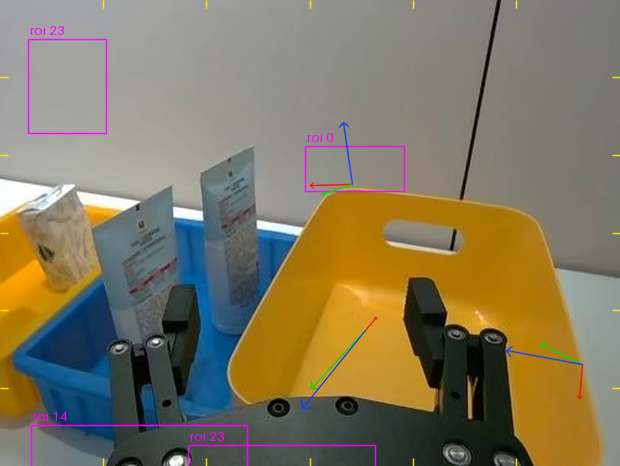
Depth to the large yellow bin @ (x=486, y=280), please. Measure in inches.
18.1
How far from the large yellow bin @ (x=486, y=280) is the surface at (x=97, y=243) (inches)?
13.4
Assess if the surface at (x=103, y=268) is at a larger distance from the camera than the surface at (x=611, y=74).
no
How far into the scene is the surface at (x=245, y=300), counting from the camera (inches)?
17.6
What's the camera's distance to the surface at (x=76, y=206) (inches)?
18.8
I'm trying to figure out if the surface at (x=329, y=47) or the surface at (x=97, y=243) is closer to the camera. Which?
surface at (x=97, y=243)
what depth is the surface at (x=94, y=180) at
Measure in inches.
28.7
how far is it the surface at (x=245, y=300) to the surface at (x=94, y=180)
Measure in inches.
16.3
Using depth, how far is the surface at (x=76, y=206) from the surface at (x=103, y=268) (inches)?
8.4
